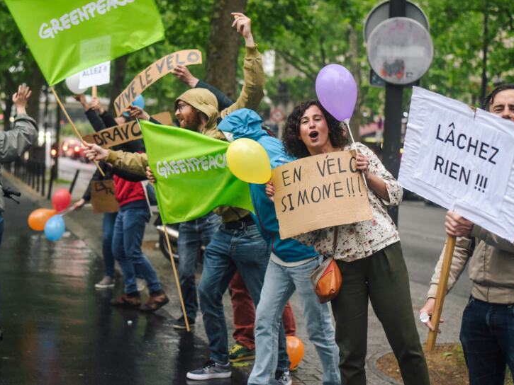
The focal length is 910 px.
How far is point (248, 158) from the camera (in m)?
4.95
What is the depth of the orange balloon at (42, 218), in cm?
1107.0
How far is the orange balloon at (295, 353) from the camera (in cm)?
646.9
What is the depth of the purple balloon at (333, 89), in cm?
467.6
